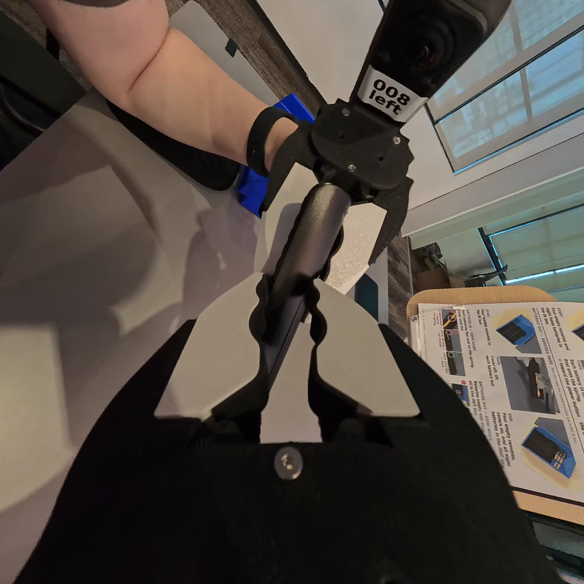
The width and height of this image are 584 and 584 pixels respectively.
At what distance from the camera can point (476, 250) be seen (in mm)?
3942

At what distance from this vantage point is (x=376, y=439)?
0.207 ft

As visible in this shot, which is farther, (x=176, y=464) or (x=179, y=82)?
(x=179, y=82)

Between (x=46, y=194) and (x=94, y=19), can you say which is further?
(x=46, y=194)

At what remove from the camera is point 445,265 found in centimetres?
408.6

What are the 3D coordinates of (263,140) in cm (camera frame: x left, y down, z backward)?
(2.8, -15.1, -24.3)

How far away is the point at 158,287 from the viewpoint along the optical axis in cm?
30.0

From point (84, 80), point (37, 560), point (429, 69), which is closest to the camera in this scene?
point (37, 560)

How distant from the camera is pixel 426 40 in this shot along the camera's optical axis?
0.364ft

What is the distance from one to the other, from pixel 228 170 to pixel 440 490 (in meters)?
0.446

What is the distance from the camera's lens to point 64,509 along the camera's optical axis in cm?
4.7

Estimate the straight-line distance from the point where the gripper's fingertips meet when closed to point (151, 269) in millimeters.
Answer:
230

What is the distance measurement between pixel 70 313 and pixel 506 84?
138.91 inches

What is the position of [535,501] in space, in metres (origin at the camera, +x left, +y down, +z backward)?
(-0.323, 0.278, -0.325)

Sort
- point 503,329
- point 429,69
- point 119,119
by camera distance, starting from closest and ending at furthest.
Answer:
point 429,69
point 119,119
point 503,329

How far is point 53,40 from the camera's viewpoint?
67.8 centimetres

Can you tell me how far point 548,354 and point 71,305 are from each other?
2.130 feet

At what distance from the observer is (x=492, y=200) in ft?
9.023

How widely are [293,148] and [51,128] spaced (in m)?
0.288

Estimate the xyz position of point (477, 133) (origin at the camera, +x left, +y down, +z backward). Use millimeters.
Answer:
(-1988, -1689, -2618)

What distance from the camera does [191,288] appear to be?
32.9 centimetres

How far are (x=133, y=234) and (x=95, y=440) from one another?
29.6 centimetres

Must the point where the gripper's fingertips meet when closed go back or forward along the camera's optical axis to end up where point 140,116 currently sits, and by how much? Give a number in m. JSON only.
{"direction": "forward", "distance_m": 0.143}

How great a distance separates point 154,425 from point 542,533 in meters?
6.590

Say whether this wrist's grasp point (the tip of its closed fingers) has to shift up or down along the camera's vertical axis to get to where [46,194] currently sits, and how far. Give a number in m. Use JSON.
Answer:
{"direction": "up", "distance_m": 0.091}

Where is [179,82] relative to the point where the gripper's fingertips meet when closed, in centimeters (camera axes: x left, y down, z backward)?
(11.7, -21.4, -11.3)

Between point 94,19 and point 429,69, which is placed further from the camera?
point 94,19
